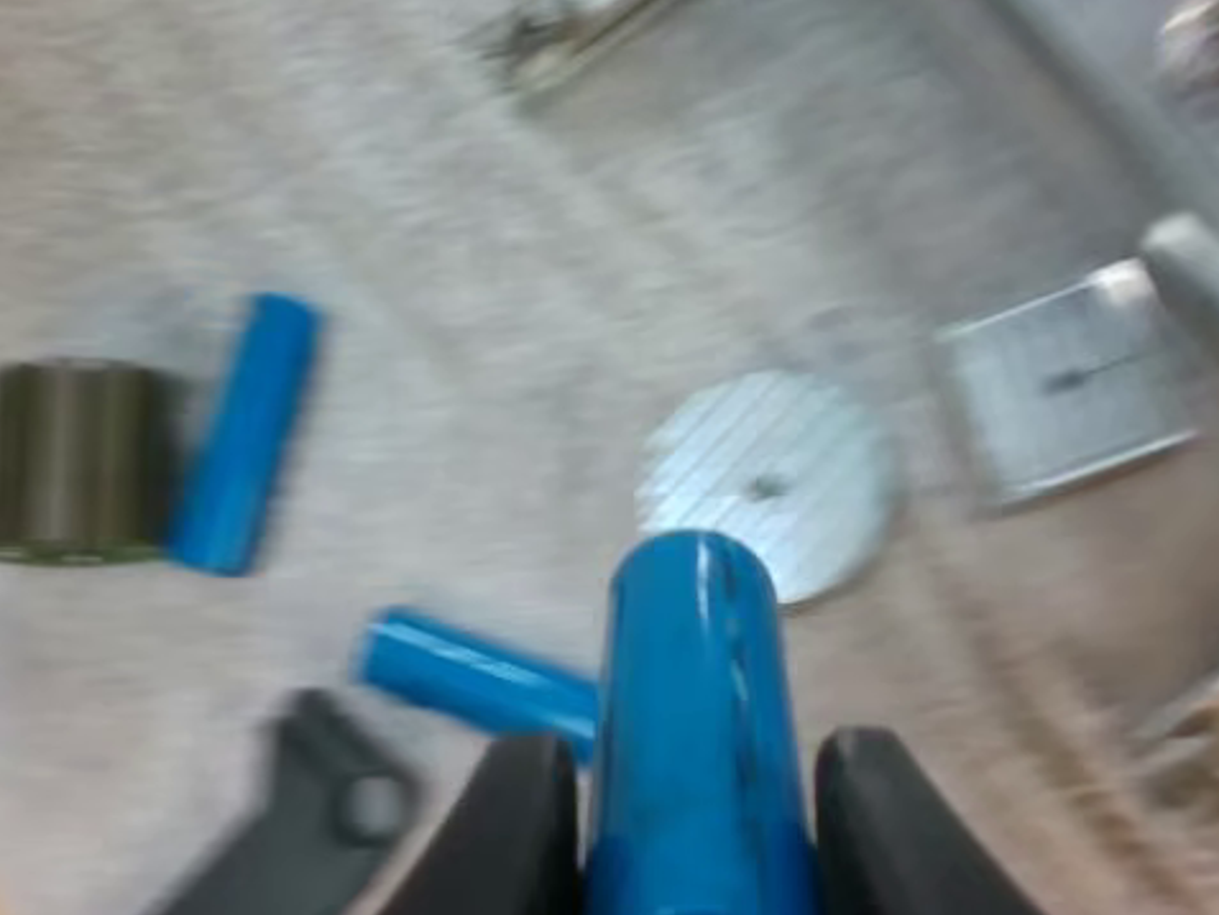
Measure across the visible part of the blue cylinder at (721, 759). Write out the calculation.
True size ≈ 1.4 cm
Edge pixels: (596, 759), (798, 759)
Apparent size = 798 − 596 = 202 px
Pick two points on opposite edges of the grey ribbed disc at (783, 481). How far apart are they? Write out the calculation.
True size ≈ 5.0 cm
Edge pixels: (667, 421), (885, 534)
Apparent size = √((885 − 667)² + (534 − 421)²) = 246 px
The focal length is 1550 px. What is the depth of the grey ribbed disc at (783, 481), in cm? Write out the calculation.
Depth = focal length × true size ÷ apparent size = 1550 × 5.0 ÷ 246 = 31.5 cm
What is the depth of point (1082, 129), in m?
0.311
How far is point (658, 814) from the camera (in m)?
0.101
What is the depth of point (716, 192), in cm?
36.4
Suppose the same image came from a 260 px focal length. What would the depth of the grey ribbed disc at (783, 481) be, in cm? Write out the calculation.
Depth = focal length × true size ÷ apparent size = 260 × 5.0 ÷ 246 = 5.3 cm
